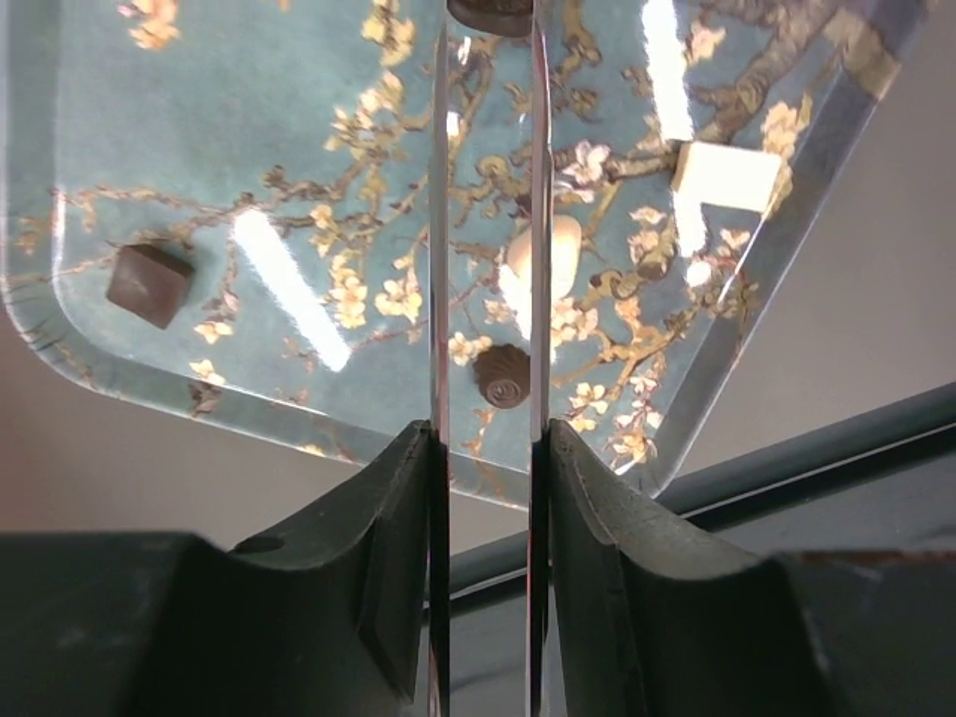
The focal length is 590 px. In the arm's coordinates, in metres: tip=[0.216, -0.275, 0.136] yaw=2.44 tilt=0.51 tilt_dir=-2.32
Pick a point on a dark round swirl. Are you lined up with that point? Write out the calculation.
Dark round swirl: at (504, 374)
Where the gripper would land: (485, 310)
Error right in the picture: about 0.008 m
Error up in the picture: about -0.028 m
Picture right, in the arm's axes = (cos(yaw), sin(yaw)) = (cos(2.44), sin(2.44)) = (-0.764, 0.645)
Picture up, in the arm's axes = (-sin(yaw), cos(yaw)) = (-0.645, -0.764)
Move = error right * picture right + error up * picture up = 0.008 * (-0.764, 0.645) + (-0.028) * (-0.645, -0.764) = (0.012, 0.027) m
New position = tip + move = (0.216, -0.275) + (0.012, 0.027) = (0.228, -0.248) m
Length of the move = sqrt(0.012^2 + 0.027^2) = 0.030 m
Lined up (within 0.02 m)? 0.030 >= 0.02, so no
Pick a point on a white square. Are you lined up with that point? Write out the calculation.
White square: at (729, 175)
Where the gripper would land: (485, 310)
Error right in the picture: about 0.093 m
Error up in the picture: about 0.057 m
Picture right, in the arm's axes = (cos(yaw), sin(yaw)) = (cos(2.44), sin(2.44)) = (-0.764, 0.645)
Picture up, in the arm's axes = (-sin(yaw), cos(yaw)) = (-0.645, -0.764)
Move = error right * picture right + error up * picture up = 0.093 * (-0.764, 0.645) + 0.057 * (-0.645, -0.764) = (-0.108, 0.016) m
New position = tip + move = (0.216, -0.275) + (-0.108, 0.016) = (0.108, -0.259) m
Length of the move = sqrt((-0.108)^2 + 0.016^2) = 0.109 m
Lined up (within 0.02 m)? 0.109 >= 0.02, so no
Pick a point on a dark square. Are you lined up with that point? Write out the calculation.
Dark square: at (148, 284)
Where the gripper would land: (485, 310)
Error right in the picture: about -0.137 m
Error up in the picture: about 0.018 m
Picture right, in the arm's axes = (cos(yaw), sin(yaw)) = (cos(2.44), sin(2.44)) = (-0.764, 0.645)
Picture up, in the arm's axes = (-sin(yaw), cos(yaw)) = (-0.645, -0.764)
Move = error right * picture right + error up * picture up = -0.137 * (-0.764, 0.645) + 0.018 * (-0.645, -0.764) = (0.093, -0.102) m
New position = tip + move = (0.216, -0.275) + (0.093, -0.102) = (0.309, -0.377) m
Length of the move = sqrt(0.093^2 + (-0.102)^2) = 0.138 m
Lined up (within 0.02 m)? 0.138 >= 0.02, so no
